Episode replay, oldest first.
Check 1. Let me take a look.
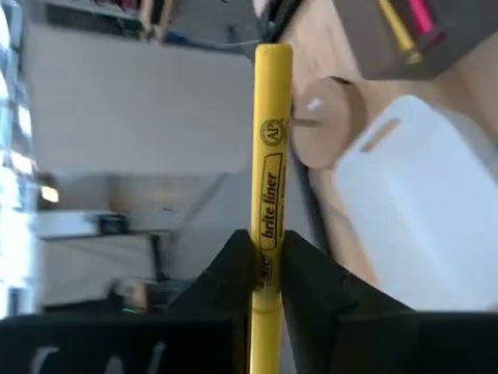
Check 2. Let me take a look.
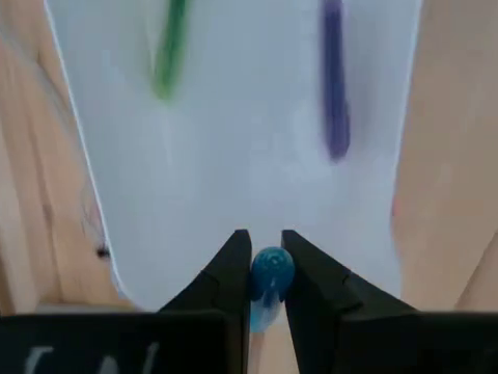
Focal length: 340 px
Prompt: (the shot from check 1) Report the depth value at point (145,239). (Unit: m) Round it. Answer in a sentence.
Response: The estimated depth of point (145,239) from the camera is 4.63 m.

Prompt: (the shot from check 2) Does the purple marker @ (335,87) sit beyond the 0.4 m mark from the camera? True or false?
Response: false

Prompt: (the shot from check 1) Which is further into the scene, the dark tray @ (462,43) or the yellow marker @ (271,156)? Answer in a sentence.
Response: Seen from the camera, of the dark tray @ (462,43) and the yellow marker @ (271,156) the further one is the dark tray.

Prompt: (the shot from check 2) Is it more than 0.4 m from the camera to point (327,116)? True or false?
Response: false

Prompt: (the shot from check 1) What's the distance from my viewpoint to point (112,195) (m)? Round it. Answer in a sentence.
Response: Measured from the camera, point (112,195) is 4.63 m away.

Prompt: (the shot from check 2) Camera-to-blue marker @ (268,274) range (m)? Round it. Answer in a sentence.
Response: From the look of it, the blue marker @ (268,274) is 0.08 m from the camera.

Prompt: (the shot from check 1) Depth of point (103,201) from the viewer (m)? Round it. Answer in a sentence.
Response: The picture puts point (103,201) at a depth of 4.56 m.

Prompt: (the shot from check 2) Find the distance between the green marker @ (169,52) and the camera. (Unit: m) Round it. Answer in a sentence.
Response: Seen from the camera, the green marker @ (169,52) lies at a depth of 0.19 m.

